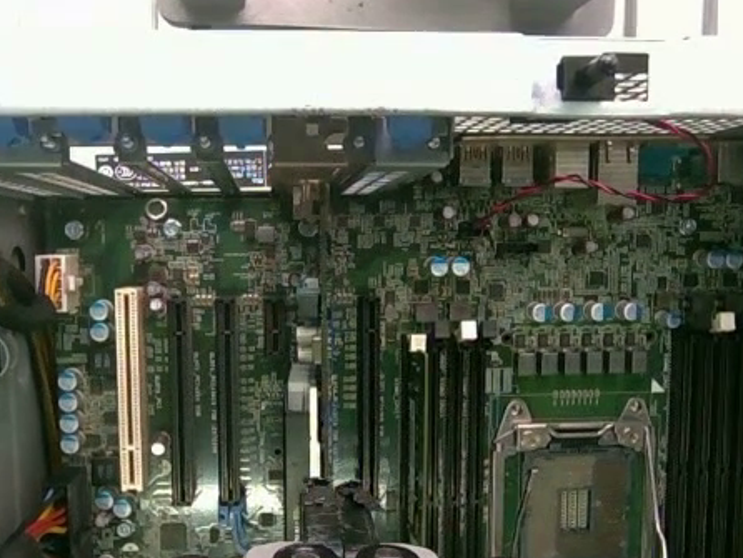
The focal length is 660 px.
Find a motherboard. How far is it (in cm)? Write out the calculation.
Pixel: (450, 343)
Edge pixels: (58, 362), (687, 378)
Size in pixels = √((687 - 58)² + (378 - 362)²) = 629 px
Real size ≈ 28.1 cm
Distance = focal length · real size / size in pixels = 660 · 28.1 / 629 = 29.5 cm
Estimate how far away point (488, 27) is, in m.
0.298
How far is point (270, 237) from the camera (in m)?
0.283
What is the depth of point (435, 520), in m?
0.296
